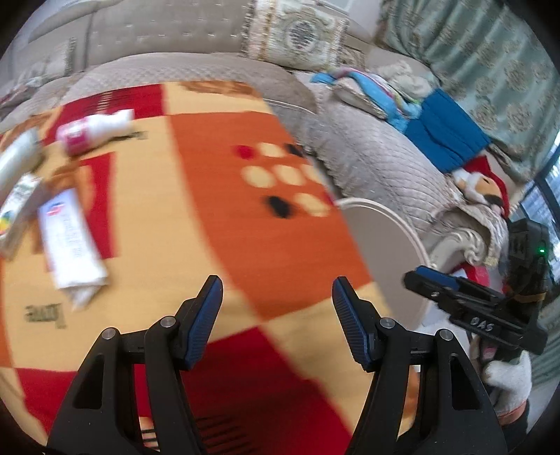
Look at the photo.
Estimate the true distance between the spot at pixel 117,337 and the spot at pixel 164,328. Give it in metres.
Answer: 0.022 meters
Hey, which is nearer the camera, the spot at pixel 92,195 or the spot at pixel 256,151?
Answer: The spot at pixel 92,195
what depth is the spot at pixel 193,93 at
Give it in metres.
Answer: 0.342 meters
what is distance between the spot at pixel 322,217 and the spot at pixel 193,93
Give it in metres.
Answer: 0.350 meters
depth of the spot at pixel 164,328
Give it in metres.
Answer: 0.069 meters
